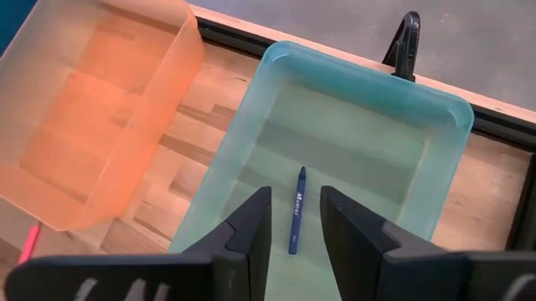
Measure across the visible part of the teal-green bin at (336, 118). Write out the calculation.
Real span ≈ 18.6 cm
Edge pixels: (228, 132), (432, 233)
Span in the image = √((432 - 228)² + (233 - 132)²) = 228 px
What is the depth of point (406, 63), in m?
0.260
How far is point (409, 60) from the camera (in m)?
0.257
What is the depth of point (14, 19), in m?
0.362
